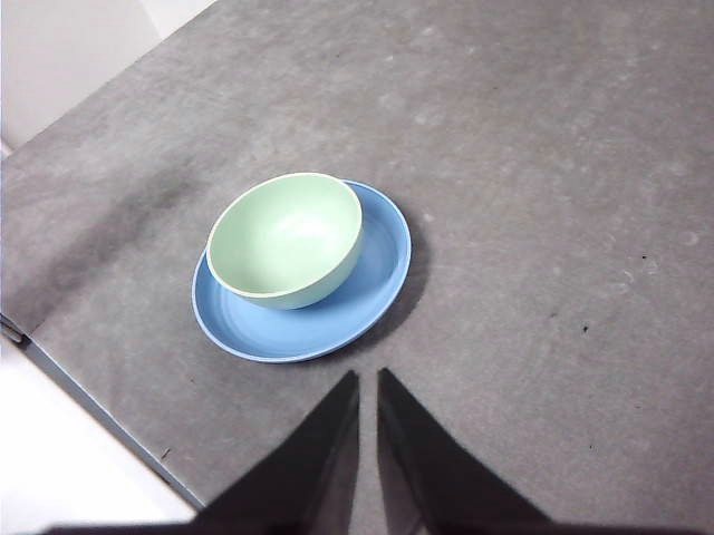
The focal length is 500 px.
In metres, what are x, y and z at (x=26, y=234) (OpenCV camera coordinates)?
(-0.397, -0.037, 0.590)

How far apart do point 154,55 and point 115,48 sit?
0.741 meters

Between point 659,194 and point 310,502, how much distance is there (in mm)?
448

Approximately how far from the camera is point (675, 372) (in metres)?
0.339

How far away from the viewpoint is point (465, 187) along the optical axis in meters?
0.480

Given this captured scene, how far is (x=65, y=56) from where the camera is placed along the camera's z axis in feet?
4.214

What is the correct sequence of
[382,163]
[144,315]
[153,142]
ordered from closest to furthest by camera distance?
[144,315], [382,163], [153,142]

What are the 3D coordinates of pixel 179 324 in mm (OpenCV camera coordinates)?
(-170, 54, 460)

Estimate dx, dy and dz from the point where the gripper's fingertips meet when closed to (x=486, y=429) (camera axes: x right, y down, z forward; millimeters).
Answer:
(81, 82, 220)

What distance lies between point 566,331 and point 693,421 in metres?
0.094

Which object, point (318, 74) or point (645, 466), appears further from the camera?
point (318, 74)

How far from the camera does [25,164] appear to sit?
68.5cm

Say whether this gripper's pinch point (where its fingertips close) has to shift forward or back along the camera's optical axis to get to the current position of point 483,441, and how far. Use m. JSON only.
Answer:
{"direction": "forward", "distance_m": 0.216}

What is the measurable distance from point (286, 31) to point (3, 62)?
86.4 centimetres

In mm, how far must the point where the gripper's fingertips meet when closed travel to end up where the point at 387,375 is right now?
5

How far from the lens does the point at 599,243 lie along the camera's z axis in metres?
0.411

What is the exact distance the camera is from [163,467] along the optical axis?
0.381m

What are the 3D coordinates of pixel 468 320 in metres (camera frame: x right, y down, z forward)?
(0.080, 0.043, 0.395)

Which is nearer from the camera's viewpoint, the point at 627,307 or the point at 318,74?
the point at 627,307

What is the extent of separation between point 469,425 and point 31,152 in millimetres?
694

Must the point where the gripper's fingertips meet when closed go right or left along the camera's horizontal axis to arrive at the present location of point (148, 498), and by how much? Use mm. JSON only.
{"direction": "left", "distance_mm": 159}

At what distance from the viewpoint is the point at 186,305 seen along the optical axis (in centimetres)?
47.2

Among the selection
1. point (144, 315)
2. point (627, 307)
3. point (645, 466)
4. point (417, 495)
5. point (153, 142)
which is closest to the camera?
point (417, 495)

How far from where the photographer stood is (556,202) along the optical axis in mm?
446

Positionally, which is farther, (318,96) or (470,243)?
(318,96)

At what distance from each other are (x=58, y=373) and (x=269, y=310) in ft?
0.670

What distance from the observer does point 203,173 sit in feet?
1.921
